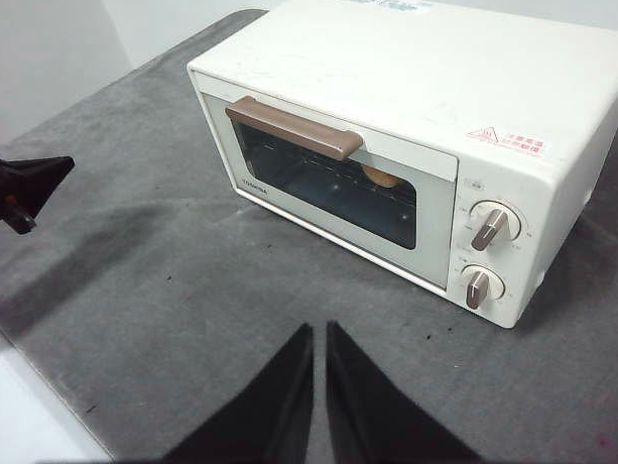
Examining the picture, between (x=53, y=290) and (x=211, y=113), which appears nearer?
(x=211, y=113)

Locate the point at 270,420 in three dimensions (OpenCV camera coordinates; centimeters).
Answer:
(-0.6, 3.1, 7.6)

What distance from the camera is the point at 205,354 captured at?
0.462m

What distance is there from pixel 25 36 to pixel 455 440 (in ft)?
4.930

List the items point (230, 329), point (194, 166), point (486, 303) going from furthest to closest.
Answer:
point (194, 166) > point (230, 329) > point (486, 303)

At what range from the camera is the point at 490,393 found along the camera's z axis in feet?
1.295

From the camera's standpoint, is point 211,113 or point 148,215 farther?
point 148,215

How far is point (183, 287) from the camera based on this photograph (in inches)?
20.60

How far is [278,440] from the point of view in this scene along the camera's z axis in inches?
2.91

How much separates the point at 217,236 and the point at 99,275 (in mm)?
146

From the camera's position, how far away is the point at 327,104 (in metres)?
0.371

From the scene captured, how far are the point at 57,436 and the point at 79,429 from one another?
0.020 metres

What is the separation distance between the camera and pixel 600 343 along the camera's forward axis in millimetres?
408

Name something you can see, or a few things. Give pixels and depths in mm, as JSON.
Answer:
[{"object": "oven", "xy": [410, 140], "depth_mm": 332}]

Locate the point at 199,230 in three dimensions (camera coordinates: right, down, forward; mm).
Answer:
(-140, -2, 583)

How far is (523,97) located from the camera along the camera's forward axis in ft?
1.110

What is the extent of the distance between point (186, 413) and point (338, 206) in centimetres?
25.3

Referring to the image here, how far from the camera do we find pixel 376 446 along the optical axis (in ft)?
0.225
